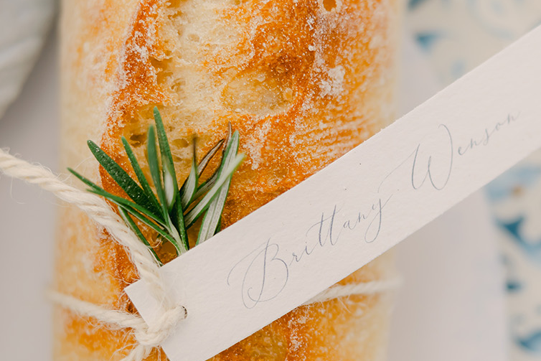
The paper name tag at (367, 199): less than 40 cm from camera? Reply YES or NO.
YES

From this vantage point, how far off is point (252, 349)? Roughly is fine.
Roughly 21 cm.

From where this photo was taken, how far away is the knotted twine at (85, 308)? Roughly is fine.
Depth: 21 cm.

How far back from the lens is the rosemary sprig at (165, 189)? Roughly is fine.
Looks like 20 cm.

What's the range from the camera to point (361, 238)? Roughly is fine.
About 20 cm.

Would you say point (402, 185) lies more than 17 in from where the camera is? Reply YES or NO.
NO

